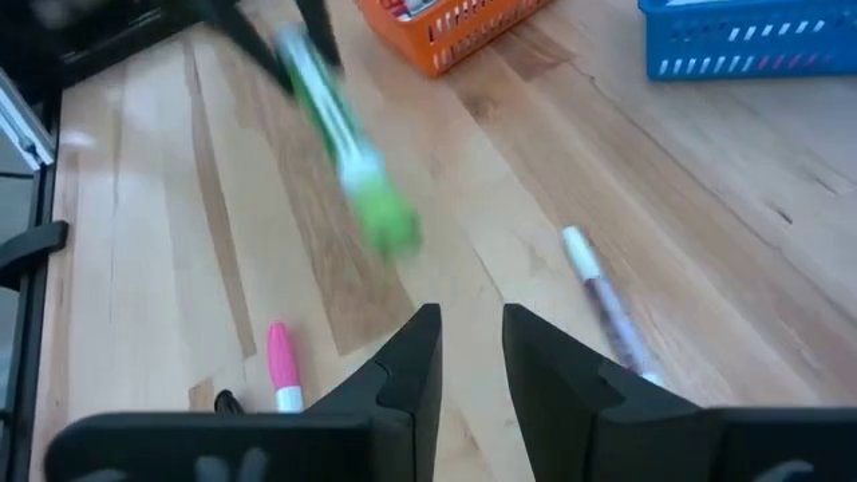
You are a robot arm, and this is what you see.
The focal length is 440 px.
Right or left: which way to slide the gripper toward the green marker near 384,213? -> left
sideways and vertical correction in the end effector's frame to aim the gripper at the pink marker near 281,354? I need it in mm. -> 88 mm to the left / 77 mm down
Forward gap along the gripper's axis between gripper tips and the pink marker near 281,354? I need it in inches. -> 3.7 in
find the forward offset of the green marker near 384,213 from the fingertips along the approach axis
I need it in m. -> 0.037 m
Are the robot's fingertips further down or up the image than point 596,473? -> up
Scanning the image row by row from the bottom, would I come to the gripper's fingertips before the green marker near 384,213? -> yes
